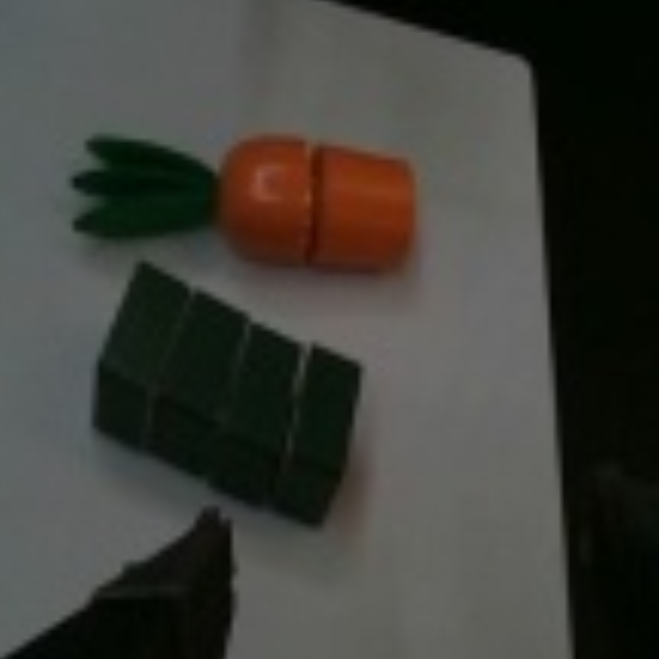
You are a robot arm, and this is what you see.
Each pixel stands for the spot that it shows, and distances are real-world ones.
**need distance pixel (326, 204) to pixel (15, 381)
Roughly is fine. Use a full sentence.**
A straight line from pixel (326, 204) to pixel (15, 381) would be 0.12 m long.

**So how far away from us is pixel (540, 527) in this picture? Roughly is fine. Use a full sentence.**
Pixel (540, 527) sits 0.37 m from the camera.

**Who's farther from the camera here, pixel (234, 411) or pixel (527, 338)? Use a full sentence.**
Of the pair pixel (234, 411) and pixel (527, 338), the one farther out is pixel (527, 338).

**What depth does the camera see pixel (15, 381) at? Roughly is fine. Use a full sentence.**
Measured from the camera, pixel (15, 381) is 0.34 m away.

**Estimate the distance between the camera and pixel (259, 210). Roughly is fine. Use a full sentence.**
The camera sees pixel (259, 210) at a depth of 0.36 m.

